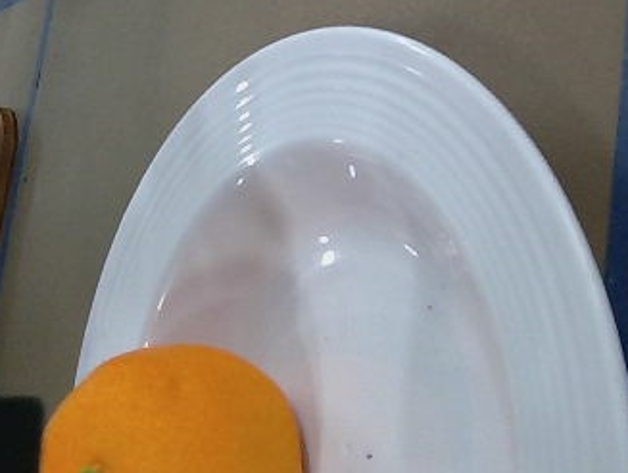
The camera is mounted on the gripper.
Question: Quick one: depth of point (473, 391)?
Answer: Approximately 21.4 cm.

Question: Depth to point (22, 31), please.
Answer: Approximately 55.3 cm.

Question: Which of point (254, 172) or point (454, 187) is the shorter distance from the camera?
Answer: Point (454, 187).

Question: please estimate depth for point (312, 91)
Answer: Approximately 23.7 cm.

